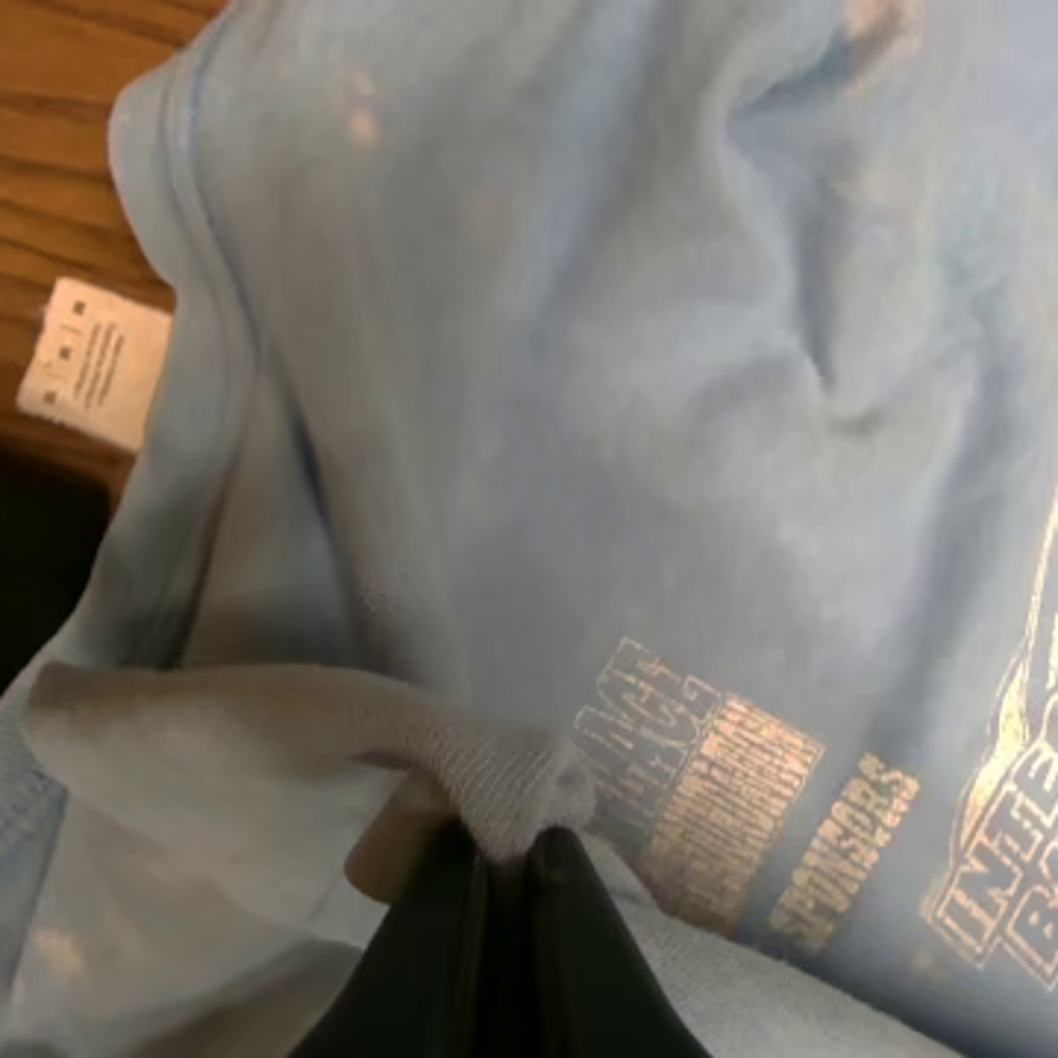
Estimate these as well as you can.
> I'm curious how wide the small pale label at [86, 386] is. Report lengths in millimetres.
Roughly 23 millimetres
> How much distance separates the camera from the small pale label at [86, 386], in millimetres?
Roughly 178 millimetres
